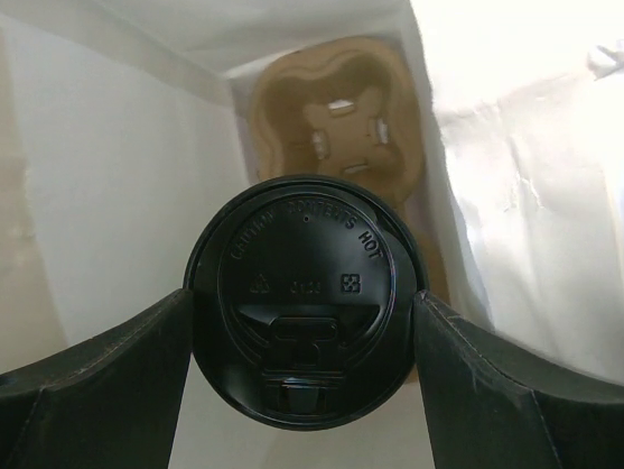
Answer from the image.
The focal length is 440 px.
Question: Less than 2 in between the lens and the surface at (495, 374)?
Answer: No.

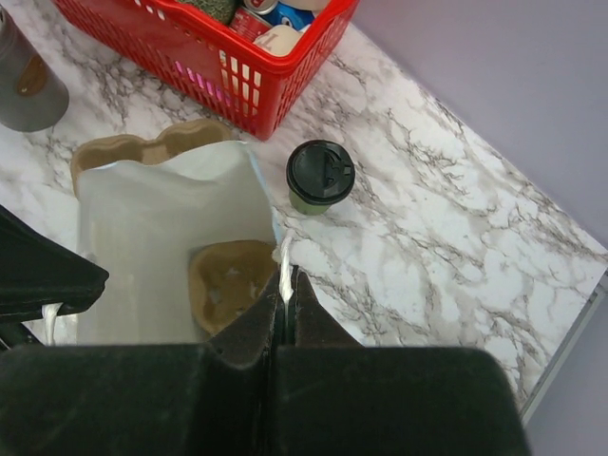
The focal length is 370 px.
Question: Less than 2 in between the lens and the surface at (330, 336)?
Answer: No.

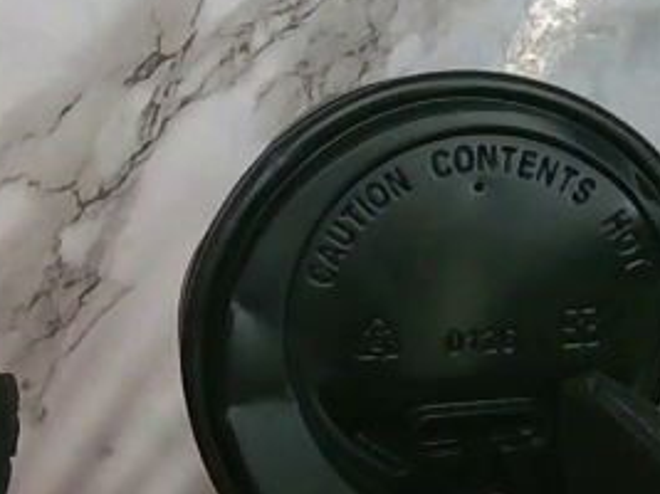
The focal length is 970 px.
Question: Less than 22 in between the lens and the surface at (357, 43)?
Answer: Yes.

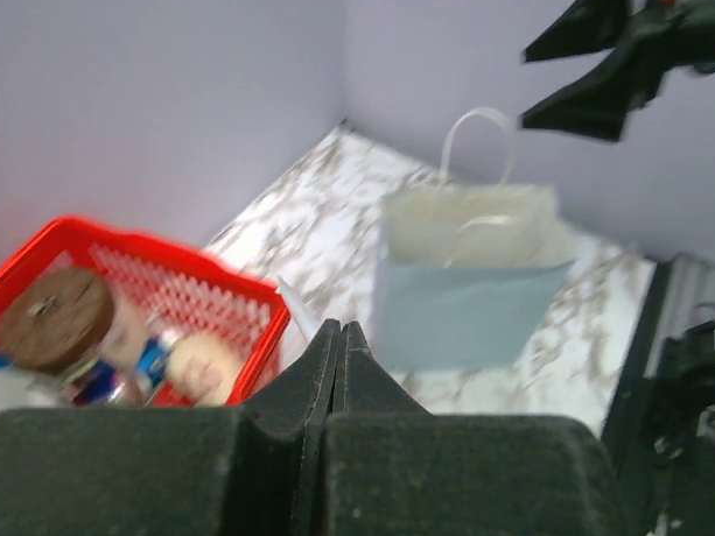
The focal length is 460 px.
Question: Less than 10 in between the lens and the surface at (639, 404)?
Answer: No.

